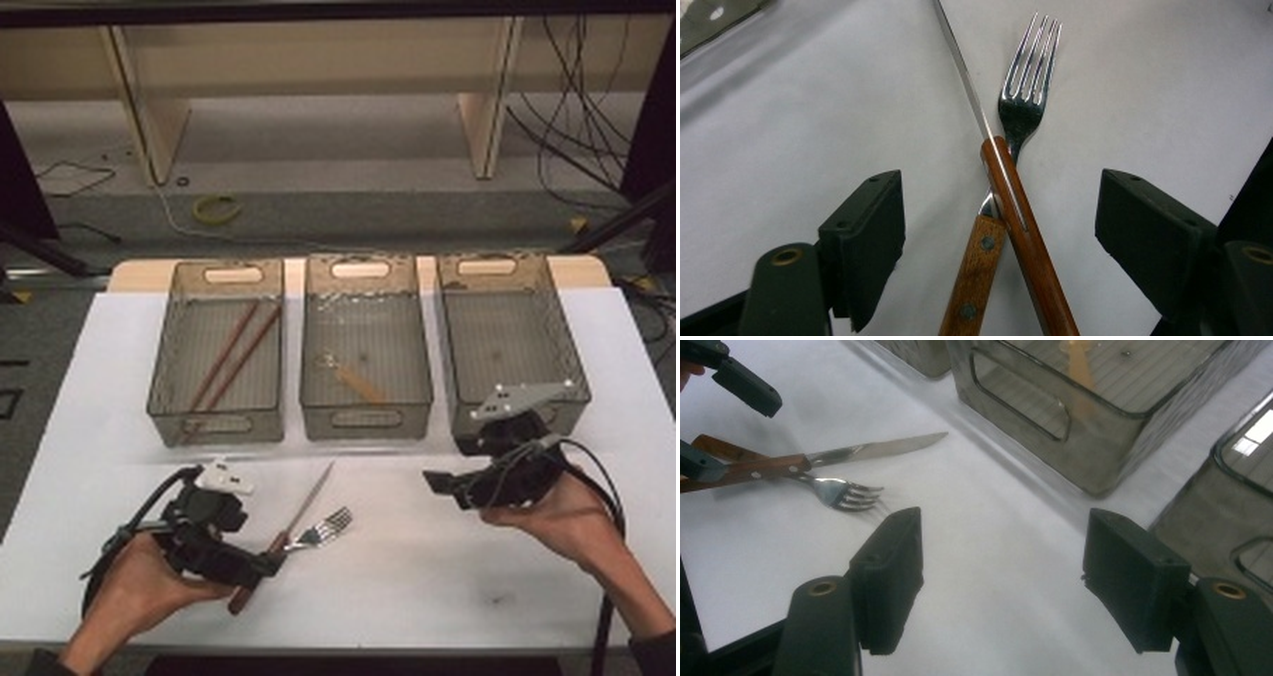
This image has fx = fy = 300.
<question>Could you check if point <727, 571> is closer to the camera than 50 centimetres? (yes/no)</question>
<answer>yes</answer>
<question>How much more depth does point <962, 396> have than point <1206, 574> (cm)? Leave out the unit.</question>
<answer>9.0</answer>
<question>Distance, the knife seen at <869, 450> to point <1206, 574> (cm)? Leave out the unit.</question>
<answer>23.9</answer>
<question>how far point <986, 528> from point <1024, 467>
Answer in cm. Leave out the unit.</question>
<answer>5.4</answer>
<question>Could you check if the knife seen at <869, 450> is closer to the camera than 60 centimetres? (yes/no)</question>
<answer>yes</answer>
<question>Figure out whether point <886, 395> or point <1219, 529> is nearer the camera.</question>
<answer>point <1219, 529></answer>
